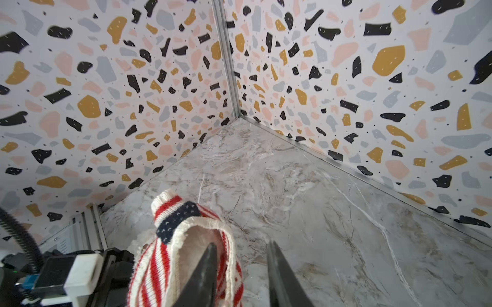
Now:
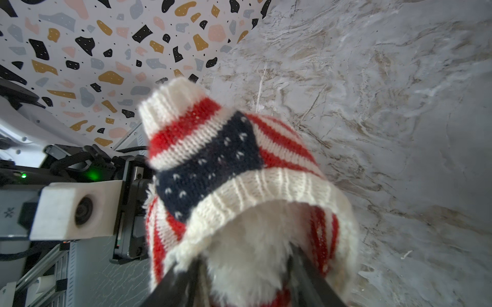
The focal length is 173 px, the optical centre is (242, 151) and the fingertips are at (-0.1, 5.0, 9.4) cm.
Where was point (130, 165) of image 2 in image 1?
[107, 254]
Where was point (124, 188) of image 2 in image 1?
[101, 273]
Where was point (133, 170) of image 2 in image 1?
[108, 258]
